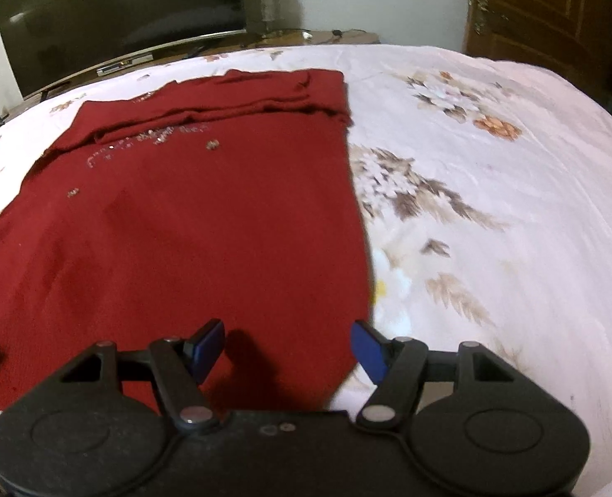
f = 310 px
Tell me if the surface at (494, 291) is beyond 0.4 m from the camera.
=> no
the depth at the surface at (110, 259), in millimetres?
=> 196 mm
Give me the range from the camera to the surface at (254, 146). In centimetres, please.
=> 28.6 cm
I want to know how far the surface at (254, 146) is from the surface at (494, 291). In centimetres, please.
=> 24.4 cm
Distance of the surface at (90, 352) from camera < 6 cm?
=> no
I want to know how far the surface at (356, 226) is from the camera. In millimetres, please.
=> 209 mm
